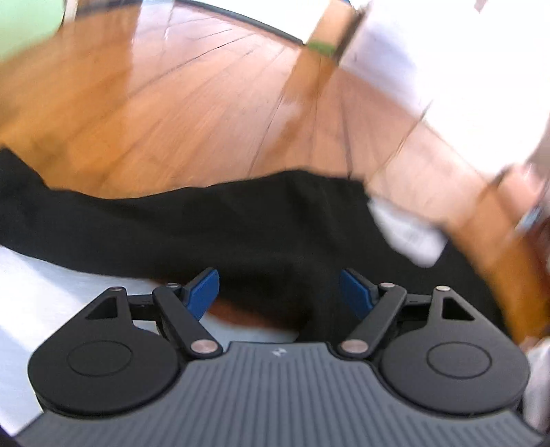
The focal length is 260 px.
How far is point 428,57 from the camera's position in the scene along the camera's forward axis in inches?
31.52

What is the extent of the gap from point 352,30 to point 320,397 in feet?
3.798

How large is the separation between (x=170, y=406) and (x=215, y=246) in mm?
123

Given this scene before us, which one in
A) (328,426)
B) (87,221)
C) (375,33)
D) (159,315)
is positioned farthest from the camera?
(375,33)

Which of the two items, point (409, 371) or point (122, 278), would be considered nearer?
point (409, 371)

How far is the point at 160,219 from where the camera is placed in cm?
15.7

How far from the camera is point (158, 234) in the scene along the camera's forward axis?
0.150 metres

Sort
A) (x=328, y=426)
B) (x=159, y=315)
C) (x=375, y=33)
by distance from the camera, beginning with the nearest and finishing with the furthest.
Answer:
(x=328, y=426) < (x=159, y=315) < (x=375, y=33)

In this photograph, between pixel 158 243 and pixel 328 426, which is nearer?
pixel 328 426

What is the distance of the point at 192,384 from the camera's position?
0.047 m

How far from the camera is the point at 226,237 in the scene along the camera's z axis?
168 millimetres

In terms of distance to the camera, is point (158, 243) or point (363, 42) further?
point (363, 42)

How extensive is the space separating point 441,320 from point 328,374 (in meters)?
0.043

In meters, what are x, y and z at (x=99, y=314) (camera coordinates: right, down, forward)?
(-0.066, 0.035, 0.073)

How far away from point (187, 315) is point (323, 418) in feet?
0.181

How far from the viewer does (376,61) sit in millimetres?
853

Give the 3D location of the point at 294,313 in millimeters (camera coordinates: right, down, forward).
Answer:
(10, 60, 159)

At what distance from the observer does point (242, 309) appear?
15.3cm

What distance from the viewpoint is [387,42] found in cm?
78.6

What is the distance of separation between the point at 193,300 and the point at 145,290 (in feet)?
0.175

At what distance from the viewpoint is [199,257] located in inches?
5.91

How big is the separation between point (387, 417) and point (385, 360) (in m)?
0.019

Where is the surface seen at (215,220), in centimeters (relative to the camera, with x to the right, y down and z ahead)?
(-4.3, 0.0, 17.2)
